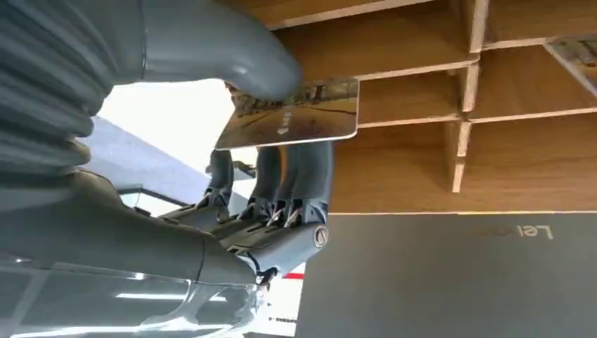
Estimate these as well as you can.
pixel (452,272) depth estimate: 0.251 m
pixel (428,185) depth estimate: 0.172 m
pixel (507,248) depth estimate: 0.248 m
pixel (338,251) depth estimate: 0.297 m
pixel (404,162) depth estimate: 0.181 m
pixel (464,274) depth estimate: 0.248 m
